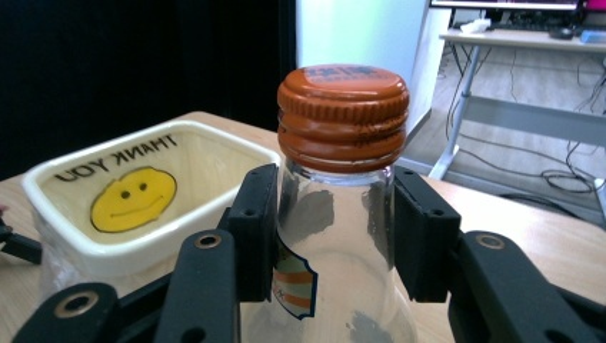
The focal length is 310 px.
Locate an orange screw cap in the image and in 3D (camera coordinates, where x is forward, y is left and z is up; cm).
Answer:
[343, 113], at (6.7, -0.9, 1.3)

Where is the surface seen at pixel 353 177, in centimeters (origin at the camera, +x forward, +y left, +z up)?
(7.5, -1.3, -0.1)

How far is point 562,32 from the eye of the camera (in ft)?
3.92

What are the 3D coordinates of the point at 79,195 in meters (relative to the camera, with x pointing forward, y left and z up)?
(0.279, 0.202, -0.021)

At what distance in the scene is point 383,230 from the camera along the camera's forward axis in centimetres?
8.4

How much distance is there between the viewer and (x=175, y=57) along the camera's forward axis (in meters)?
1.52

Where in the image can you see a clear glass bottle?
(336, 242)

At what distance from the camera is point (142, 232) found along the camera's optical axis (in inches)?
13.36

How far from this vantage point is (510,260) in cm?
6.5

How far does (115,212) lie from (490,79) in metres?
3.80

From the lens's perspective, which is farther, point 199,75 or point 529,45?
point 199,75

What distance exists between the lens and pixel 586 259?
367 millimetres

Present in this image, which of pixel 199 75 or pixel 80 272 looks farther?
pixel 199 75

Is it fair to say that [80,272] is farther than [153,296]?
Yes

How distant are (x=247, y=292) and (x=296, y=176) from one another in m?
0.03

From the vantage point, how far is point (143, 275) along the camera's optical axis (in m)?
0.18

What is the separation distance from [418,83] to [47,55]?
70.59 inches

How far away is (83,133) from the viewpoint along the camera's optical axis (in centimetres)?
128.9

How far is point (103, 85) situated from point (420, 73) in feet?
5.42
